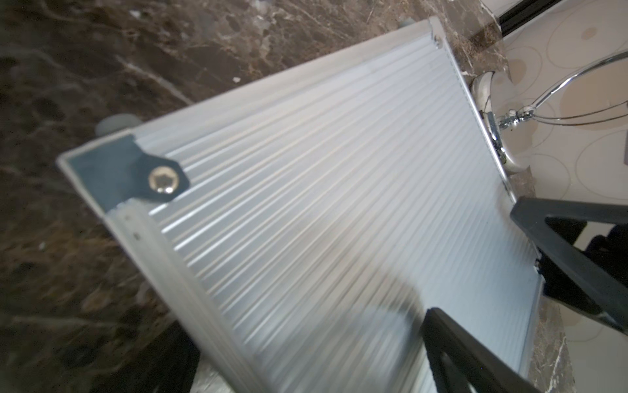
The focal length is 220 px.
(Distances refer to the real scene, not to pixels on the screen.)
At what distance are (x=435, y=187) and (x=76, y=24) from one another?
19.4 centimetres

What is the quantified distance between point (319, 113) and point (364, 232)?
0.049m

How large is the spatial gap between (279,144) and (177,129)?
0.031m

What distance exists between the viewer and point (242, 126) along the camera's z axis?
0.234 feet

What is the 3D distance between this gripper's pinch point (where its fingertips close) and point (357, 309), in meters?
0.023

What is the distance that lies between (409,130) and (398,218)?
0.154 feet

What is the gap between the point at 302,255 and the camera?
7.6 centimetres

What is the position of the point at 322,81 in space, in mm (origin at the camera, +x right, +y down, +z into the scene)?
(4, -44, 91)

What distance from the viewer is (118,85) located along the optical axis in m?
0.107

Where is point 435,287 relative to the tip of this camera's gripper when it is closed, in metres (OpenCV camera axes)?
(0.060, -0.009, 0.011)

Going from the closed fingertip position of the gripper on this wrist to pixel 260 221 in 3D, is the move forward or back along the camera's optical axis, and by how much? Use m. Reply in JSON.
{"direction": "back", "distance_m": 0.025}

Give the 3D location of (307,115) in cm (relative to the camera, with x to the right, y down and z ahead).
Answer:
(-0.2, -2.9, 8.4)

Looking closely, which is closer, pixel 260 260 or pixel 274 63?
pixel 260 260

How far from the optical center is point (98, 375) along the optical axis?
88mm

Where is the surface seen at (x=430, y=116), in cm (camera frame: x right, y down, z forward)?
(7.3, -4.5, 13.3)

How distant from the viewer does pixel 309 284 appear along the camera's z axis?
0.250ft

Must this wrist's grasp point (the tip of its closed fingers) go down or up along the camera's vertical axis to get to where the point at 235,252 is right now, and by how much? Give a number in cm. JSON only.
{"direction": "up", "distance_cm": 3.5}

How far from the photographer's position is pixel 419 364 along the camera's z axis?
9.2 cm

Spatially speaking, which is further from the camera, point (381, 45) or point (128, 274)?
point (381, 45)

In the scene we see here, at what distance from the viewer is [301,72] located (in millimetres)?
87

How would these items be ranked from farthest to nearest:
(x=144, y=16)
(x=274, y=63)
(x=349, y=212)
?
(x=274, y=63)
(x=144, y=16)
(x=349, y=212)

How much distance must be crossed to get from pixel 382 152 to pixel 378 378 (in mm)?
86

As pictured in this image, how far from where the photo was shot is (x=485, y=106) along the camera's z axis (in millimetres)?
291

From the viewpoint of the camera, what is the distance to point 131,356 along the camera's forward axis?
0.307 ft

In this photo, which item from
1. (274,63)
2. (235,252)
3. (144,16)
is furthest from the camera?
(274,63)

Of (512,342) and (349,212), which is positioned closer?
(349,212)

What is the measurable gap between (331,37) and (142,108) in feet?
0.502
